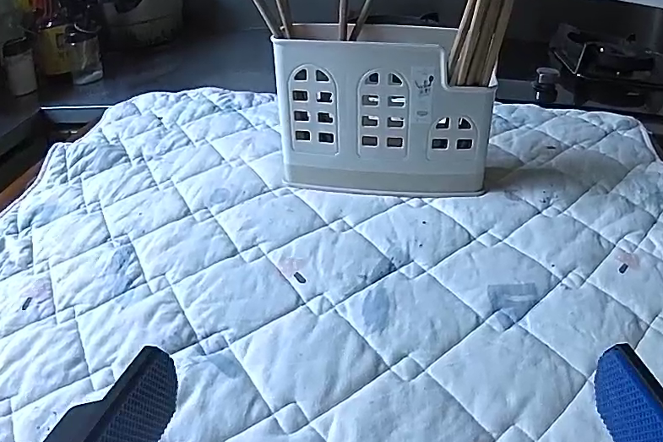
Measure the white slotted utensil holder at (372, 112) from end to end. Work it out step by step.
True span ~ 18.7 cm
Endpoints: (279, 106), (491, 113)
Span in the image = sqrt((491 - 279)**2 + (113 - 106)**2) = 212 px
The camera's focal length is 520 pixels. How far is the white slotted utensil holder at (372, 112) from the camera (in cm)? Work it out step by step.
Depth = focal length * true span / span in the image = 520 * 18.7 / 212 = 45.9 cm
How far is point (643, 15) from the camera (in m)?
1.06
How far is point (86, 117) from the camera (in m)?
0.77
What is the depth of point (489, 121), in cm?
44.9
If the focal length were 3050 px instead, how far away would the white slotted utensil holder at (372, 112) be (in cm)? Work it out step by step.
Depth = focal length * true span / span in the image = 3050 * 18.7 / 212 = 269.0 cm
